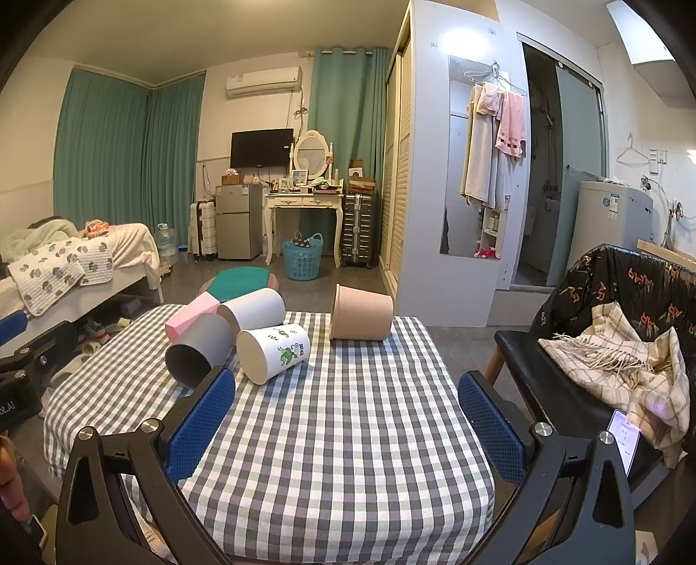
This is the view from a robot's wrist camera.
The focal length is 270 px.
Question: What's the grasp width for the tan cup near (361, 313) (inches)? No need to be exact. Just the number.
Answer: 4

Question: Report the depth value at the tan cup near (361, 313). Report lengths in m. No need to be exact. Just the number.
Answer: 0.39

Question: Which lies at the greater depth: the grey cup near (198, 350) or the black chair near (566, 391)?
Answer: black chair

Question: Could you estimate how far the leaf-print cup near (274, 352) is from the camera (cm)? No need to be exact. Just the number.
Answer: 30

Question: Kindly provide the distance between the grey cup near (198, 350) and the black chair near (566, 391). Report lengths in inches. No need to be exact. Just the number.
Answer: 24

